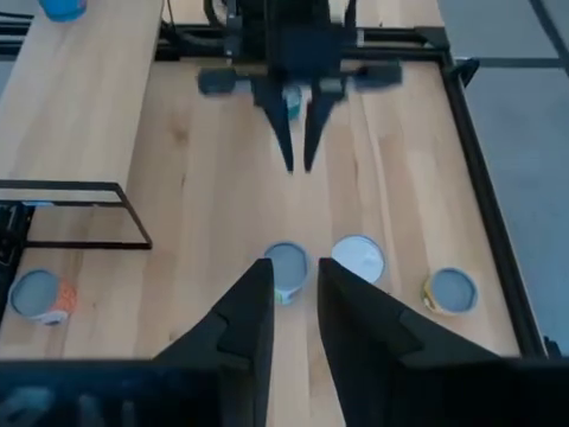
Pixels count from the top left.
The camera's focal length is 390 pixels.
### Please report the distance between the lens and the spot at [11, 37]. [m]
0.704 m

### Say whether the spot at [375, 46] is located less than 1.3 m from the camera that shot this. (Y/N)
Y

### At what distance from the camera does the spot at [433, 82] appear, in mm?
762 mm

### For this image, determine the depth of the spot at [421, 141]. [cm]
69.5 cm

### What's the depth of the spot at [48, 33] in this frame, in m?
0.545 m

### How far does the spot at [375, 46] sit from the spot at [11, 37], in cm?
73.0 cm

